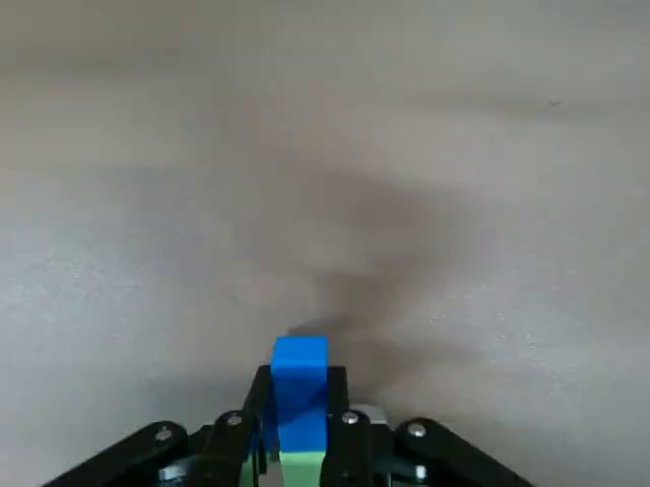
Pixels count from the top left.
Give me the depth of the spot at 604,284. Answer in mm. -> 138 millimeters
Compare the depth of the spot at 492,411 and the blue cube at 300,367; which is closer to the camera? -> the blue cube at 300,367
Along the viewing direction, how far away is the spot at 209,86 (mm)? -> 137 millimeters
Quick one: depth of the spot at 547,302 (mm)? -> 142 millimeters
Camera distance of the spot at 553,261 (mm)? -> 138 millimeters
How far off is the spot at 179,160 from whoever took this picture (mm)? -> 145 millimeters
How much is the distance from the spot at 179,160 to the blue cube at 300,367 (mm)? -> 87 millimeters
